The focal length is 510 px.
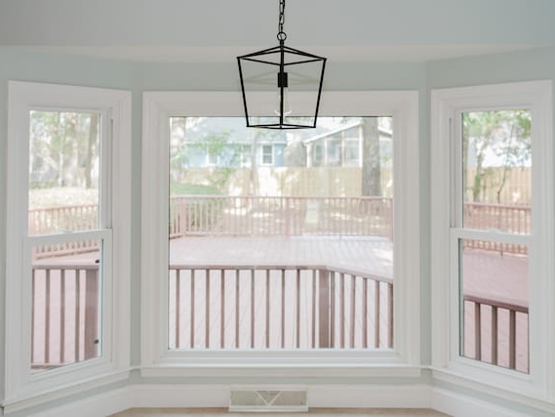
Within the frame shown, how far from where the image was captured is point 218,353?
325cm

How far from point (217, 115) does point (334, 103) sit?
73 cm

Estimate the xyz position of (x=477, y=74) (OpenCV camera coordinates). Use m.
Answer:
(1.14, -0.76, 2.90)

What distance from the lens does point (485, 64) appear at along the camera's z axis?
2.87 m

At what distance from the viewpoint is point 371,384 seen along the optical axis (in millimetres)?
3154

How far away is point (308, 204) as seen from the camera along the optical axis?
332 cm

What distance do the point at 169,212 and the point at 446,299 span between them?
179 cm

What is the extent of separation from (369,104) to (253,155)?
80 centimetres

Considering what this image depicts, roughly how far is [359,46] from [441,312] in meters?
1.62

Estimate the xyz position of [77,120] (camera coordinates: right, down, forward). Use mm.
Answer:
(-1167, -513, 3003)

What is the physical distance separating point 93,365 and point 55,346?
9.7 inches

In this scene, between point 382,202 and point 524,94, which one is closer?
point 524,94

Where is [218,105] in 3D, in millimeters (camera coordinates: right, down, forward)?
(-357, -626, 3132)

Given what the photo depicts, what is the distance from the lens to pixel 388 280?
10.6ft

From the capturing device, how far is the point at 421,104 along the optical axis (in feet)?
10.1

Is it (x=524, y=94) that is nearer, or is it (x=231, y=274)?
(x=524, y=94)

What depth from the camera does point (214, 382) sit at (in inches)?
125

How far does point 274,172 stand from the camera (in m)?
3.31

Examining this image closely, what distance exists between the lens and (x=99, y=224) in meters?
3.10

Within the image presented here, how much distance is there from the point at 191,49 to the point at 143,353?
181cm
